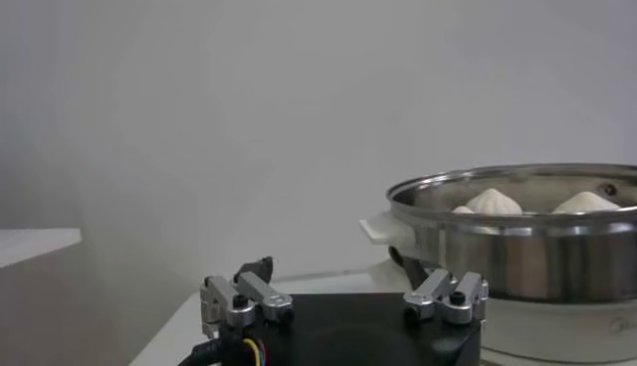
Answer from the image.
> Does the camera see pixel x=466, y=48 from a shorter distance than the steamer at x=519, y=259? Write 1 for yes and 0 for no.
0
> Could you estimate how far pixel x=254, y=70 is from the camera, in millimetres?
Approximately 667 mm
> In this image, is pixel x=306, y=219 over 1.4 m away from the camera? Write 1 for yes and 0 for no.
0
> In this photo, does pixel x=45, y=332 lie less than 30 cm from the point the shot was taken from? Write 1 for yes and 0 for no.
0
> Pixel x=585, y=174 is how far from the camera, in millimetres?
Approximately 433 mm
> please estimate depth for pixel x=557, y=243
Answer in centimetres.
Approximately 25.6 cm
